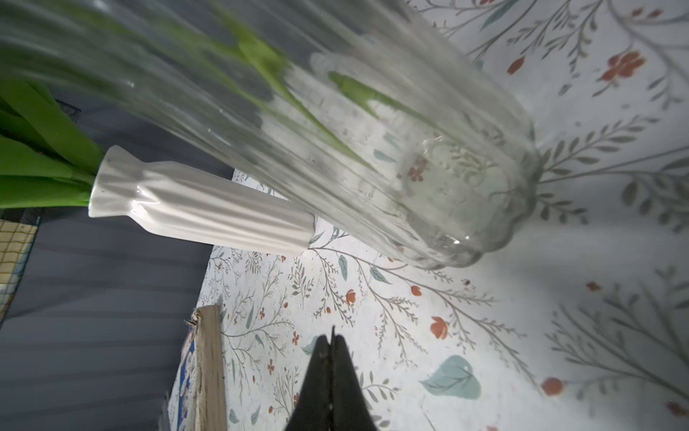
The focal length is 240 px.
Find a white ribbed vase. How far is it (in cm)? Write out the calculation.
Location: (185, 204)
Endpoints: (195, 241), (212, 175)
Size in the image = √((212 − 195)² + (241 − 175)²) = 68 px
True size ≈ 5.6 cm
Distance from the camera = focal length × true size / size in the image = 240 × 5.6 / 68 = 19.8 cm
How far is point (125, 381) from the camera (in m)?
0.52
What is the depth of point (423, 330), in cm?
15.3
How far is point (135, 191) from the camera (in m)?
0.18
